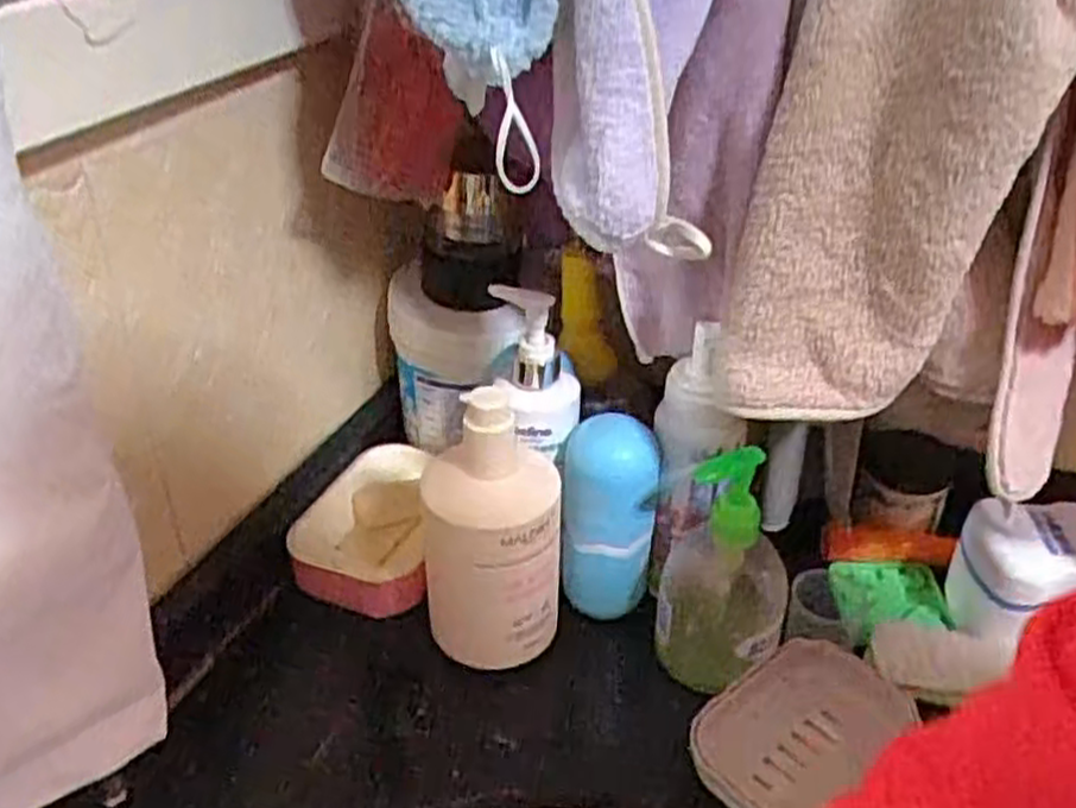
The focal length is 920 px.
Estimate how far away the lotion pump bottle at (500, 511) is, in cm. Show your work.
Opposite edges: (491, 386), (491, 670)
Real size ~ 15.9 cm
Size in pixels = 670 - 386 = 284 px
Distance = focal length * real size / size in pixels = 920 * 15.9 / 284 = 51.5 cm
